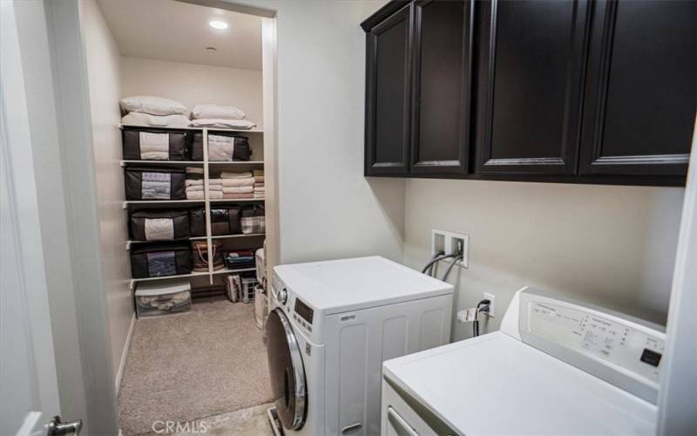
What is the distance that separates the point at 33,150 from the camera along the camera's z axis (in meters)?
1.01

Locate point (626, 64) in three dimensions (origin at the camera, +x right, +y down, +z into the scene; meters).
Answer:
(0.65, -0.35, 0.78)

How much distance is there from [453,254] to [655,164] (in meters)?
1.07

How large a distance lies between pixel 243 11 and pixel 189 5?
0.96 meters

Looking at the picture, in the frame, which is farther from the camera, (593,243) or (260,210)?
(260,210)

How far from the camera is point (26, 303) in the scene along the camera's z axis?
69 centimetres

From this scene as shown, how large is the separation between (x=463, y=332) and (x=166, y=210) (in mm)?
3053

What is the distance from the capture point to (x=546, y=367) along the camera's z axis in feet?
3.35

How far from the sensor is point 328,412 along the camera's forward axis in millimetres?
1265

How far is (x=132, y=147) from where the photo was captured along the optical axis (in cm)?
317

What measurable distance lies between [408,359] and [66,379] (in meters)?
1.40

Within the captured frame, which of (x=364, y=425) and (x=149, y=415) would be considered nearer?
(x=364, y=425)

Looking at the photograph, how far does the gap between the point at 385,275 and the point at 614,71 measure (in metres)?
1.16

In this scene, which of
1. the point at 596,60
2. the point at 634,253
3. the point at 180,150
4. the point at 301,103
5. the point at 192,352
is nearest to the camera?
the point at 596,60

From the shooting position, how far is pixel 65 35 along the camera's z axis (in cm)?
141

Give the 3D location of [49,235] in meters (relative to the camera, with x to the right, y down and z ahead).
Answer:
(-1.07, 0.06, 1.21)

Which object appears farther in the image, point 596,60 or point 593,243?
point 593,243

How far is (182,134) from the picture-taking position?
336cm

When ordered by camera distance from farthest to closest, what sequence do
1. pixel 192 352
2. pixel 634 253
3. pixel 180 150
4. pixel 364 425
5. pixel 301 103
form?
1. pixel 180 150
2. pixel 192 352
3. pixel 301 103
4. pixel 364 425
5. pixel 634 253

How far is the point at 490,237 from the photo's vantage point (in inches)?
60.5

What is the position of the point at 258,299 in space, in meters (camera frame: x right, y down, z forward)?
(-0.83, 0.75, 3.11)

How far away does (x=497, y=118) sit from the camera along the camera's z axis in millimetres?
1127

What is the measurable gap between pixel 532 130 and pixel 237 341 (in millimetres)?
2737
